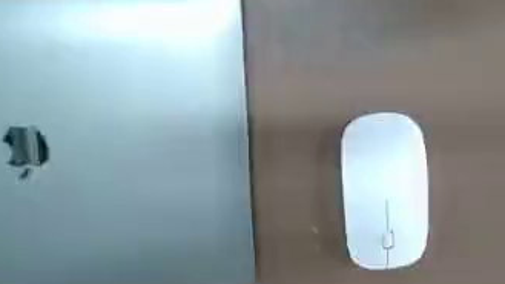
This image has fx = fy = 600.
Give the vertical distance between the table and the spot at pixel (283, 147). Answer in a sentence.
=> It's 0 mm up.
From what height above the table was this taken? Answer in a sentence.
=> It's 412 mm up.
